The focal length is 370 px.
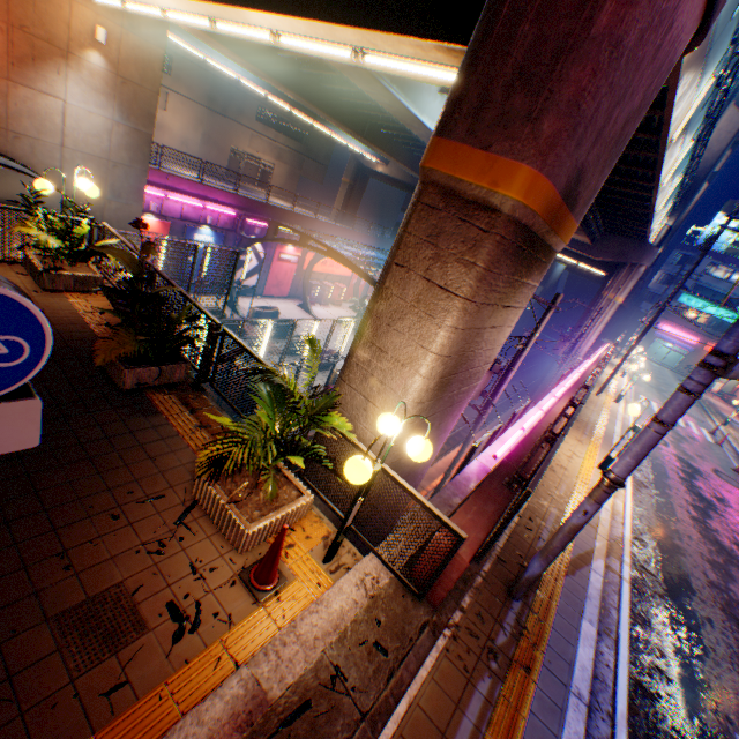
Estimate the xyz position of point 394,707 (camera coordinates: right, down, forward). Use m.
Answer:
(0.25, 3.39, 3.71)

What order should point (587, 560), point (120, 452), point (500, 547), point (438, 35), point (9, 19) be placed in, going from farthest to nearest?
point (9, 19)
point (587, 560)
point (500, 547)
point (438, 35)
point (120, 452)

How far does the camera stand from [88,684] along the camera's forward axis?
9.45 ft

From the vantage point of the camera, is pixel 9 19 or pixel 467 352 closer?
pixel 467 352

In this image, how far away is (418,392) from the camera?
5148 mm

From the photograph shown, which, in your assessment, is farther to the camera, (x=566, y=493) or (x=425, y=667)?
(x=566, y=493)

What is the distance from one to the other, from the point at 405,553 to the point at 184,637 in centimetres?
281

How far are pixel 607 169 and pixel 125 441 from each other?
799cm

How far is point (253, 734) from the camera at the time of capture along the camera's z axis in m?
2.97

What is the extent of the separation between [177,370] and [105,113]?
14333 millimetres

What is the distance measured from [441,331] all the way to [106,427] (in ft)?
15.5

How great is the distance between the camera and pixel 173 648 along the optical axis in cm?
328

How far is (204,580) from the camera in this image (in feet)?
12.7

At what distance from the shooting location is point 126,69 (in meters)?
13.9

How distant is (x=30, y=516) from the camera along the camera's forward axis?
375cm

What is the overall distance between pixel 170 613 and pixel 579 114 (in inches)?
251

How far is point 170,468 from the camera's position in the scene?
4906 mm

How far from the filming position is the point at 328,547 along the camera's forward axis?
450 centimetres

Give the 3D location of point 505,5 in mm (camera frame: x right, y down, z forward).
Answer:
(1401, -3761, 3814)

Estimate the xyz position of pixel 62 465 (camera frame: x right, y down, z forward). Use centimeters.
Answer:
(-361, 114, 435)

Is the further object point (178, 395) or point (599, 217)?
point (599, 217)

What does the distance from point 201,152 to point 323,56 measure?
40.7 meters

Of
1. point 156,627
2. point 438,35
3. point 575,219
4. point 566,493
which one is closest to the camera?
point 156,627
